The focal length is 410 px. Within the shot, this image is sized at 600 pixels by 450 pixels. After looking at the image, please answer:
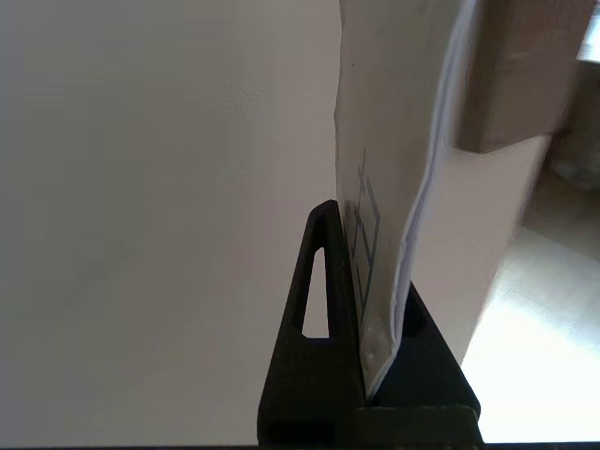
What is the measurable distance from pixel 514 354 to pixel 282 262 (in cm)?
110.2

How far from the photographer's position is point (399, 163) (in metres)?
0.071

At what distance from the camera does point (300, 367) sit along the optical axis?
7.9 cm

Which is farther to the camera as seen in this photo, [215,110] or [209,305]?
[209,305]

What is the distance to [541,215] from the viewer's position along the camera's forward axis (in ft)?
5.014

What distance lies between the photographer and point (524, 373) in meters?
1.062

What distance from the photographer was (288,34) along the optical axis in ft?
0.556

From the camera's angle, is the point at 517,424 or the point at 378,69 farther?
the point at 517,424

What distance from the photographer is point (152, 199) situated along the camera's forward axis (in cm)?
17.7

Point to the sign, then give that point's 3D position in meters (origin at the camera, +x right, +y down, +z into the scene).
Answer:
(385,187), at (0.016, -0.007, 0.077)

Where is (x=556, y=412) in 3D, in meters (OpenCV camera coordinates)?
(0.629, 0.460, 0.978)

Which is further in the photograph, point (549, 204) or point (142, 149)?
point (549, 204)

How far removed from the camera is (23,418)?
20.6 centimetres

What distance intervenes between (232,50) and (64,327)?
0.145 meters

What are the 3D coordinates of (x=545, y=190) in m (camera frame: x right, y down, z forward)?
(0.993, -0.138, 1.639)

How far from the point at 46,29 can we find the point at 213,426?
0.271m

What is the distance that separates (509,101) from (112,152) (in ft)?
0.724

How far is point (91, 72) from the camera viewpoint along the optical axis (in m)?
0.140
